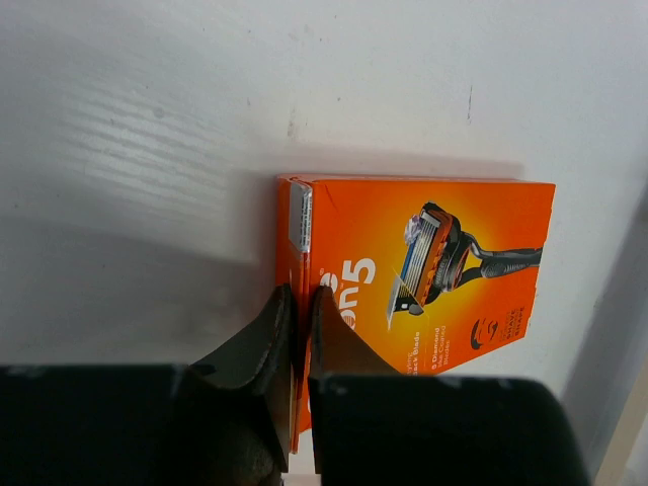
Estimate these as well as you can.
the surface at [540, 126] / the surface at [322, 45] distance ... 17.1 cm
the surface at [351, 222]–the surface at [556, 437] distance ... 11.5 cm
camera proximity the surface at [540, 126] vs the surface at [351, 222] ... the surface at [351, 222]
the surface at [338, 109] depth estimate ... 16.2 cm
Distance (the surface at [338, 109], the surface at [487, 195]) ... 8.2 cm
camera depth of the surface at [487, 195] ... 18.7 cm
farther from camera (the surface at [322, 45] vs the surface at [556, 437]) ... the surface at [322, 45]
